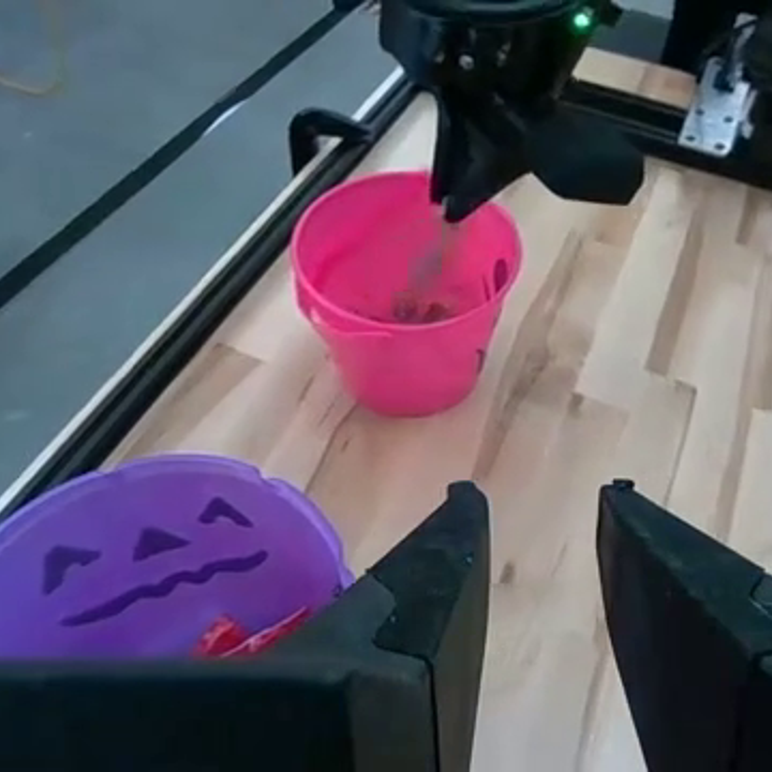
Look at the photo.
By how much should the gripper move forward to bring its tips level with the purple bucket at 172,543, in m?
0.212 m
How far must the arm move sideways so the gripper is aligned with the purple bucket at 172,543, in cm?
17.1 cm left
